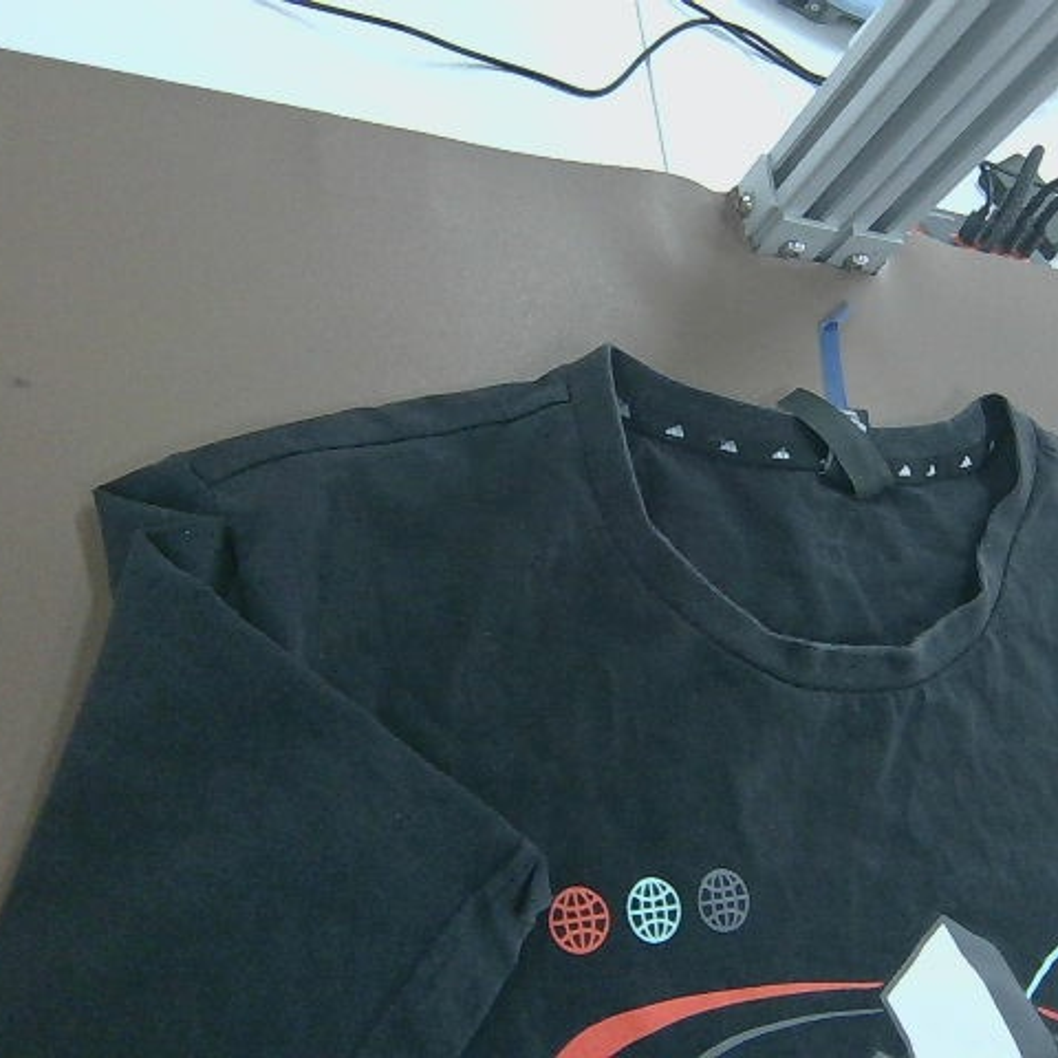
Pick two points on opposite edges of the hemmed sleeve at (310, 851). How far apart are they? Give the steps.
True size: about 12.5 cm
Edges: (55, 777), (533, 917)
Size in the image = sqrt((533 - 55)^2 + (917 - 777)^2) = 498 px
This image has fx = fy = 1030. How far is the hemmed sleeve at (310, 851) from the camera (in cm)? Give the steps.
Depth = focal length * true size / size in the image = 1030 * 12.5 / 498 = 25.9 cm
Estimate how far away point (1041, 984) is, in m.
0.344
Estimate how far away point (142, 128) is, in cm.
32.4
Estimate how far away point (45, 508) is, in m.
0.271
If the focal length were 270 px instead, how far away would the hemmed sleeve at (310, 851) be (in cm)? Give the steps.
Depth = focal length * true size / size in the image = 270 * 12.5 / 498 = 6.8 cm
